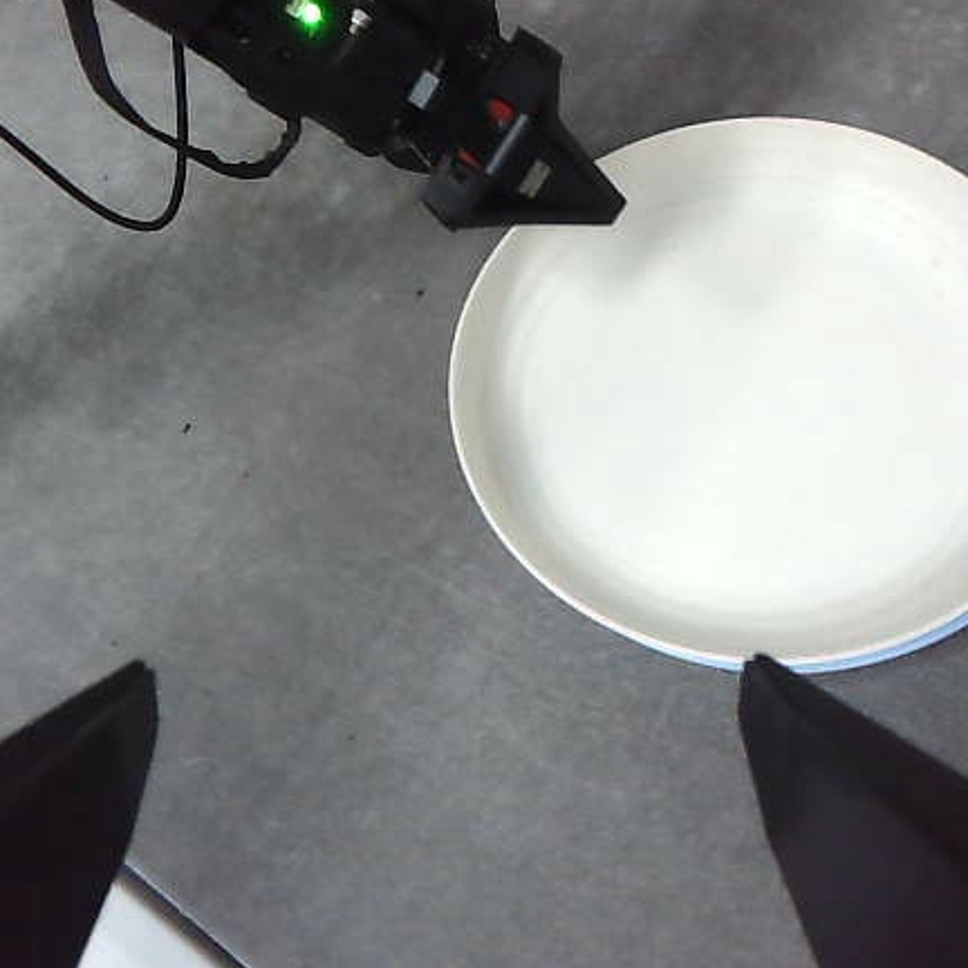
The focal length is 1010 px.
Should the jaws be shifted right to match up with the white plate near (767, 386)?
yes

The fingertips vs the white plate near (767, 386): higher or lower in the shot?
lower

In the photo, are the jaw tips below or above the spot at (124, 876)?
above

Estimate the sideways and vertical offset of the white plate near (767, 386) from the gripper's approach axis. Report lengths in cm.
11.5 centimetres right and 3.9 centimetres down

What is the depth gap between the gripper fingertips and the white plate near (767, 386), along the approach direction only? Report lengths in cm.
24.5 centimetres

